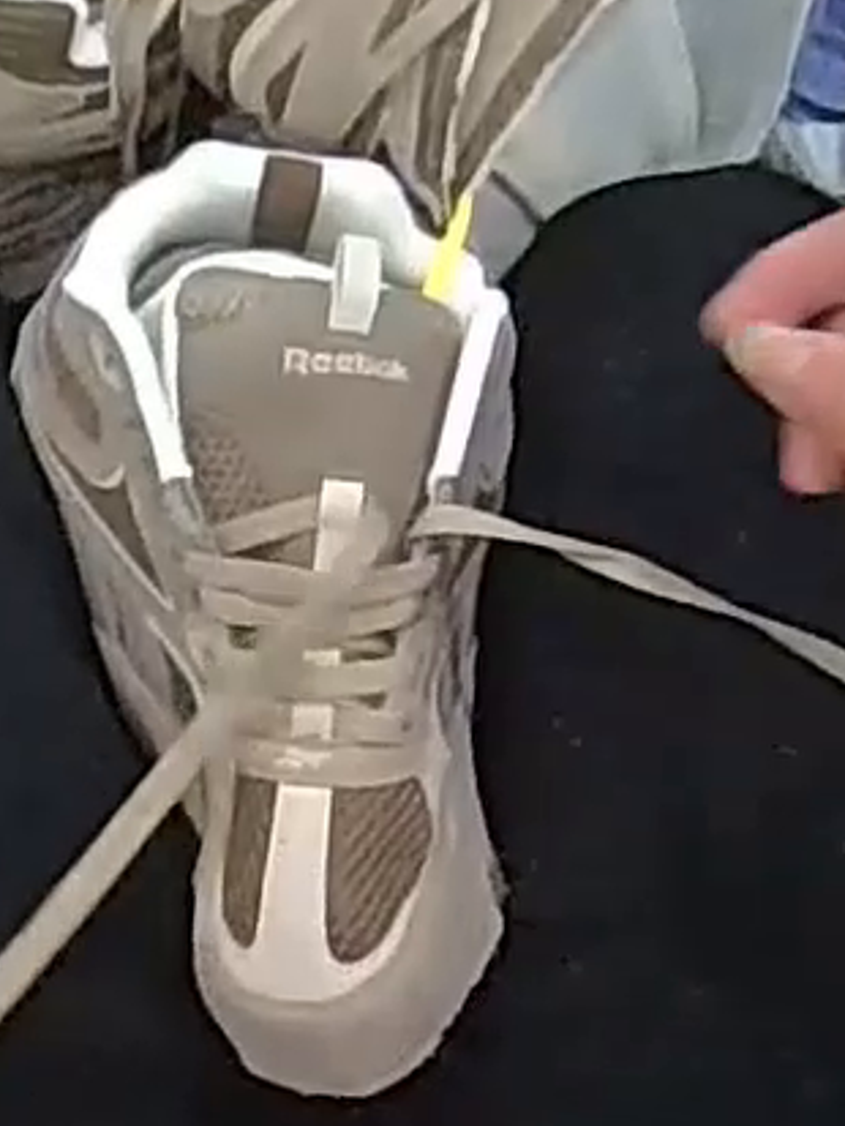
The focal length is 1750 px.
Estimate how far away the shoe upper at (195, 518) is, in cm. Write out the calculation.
Opposite edges: (261, 147), (261, 1083)
Actual size ≈ 23.5 cm
Size in pixels = 1083 - 147 = 936 px
Distance from the camera = focal length × actual size / size in pixels = 1750 × 23.5 / 936 = 43.9 cm
